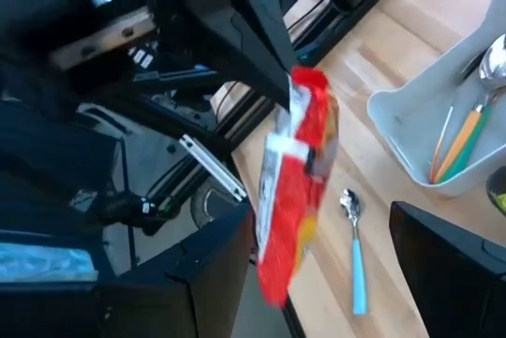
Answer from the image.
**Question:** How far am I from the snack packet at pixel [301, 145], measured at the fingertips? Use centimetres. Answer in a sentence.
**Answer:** The separation between the fingertips and the snack packet at pixel [301, 145] measures 3.8 cm.

